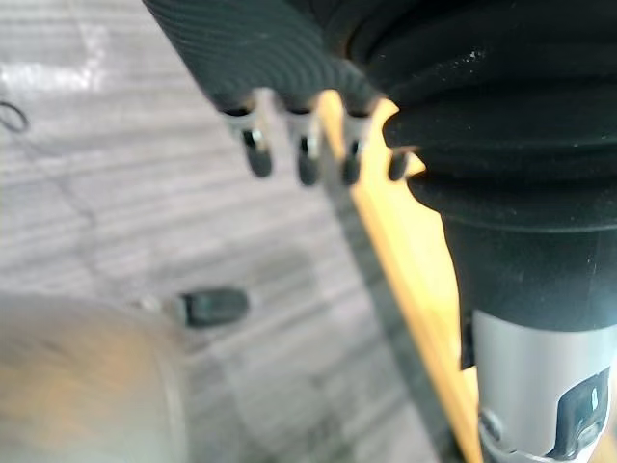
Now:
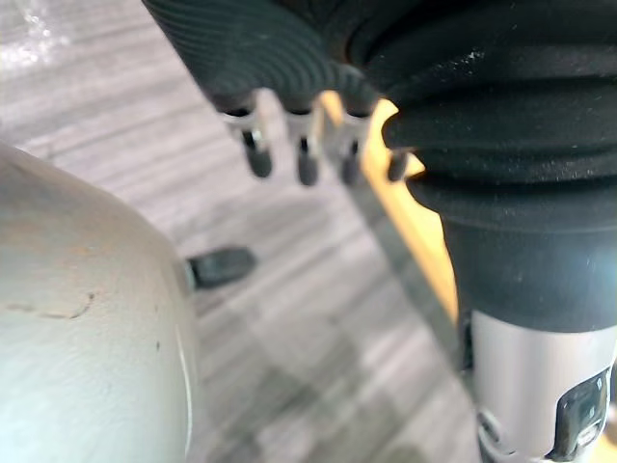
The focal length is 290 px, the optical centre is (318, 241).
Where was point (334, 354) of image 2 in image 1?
[313, 419]
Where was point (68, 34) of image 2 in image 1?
[122, 68]
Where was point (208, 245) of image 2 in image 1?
[207, 284]
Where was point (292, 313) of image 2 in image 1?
[277, 367]
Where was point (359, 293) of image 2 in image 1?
[348, 355]
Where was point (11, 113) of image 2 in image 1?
[48, 128]
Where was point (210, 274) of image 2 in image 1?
[202, 313]
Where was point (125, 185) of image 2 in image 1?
[140, 212]
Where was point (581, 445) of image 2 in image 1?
on the gripper
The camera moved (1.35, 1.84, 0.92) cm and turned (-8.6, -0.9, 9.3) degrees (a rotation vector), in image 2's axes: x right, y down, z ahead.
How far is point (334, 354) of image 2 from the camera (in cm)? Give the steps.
In image 1: (313, 419)
Lens distortion: small
Without the rotation = (313, 419) rotated by (8.6, 0.9, -9.3) degrees = (341, 362)
Parallax in y = 362 − 354 = 8 px, too small to triangulate
Depth ≈ 55.3 cm
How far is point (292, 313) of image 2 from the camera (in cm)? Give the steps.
In image 1: (277, 367)
Lens distortion: small
Without the rotation = (277, 367) rotated by (8.6, 0.9, -9.3) degrees = (300, 322)
Parallax in y = 322 − 313 = 9 px, too small to triangulate
Depth ≈ 54.1 cm
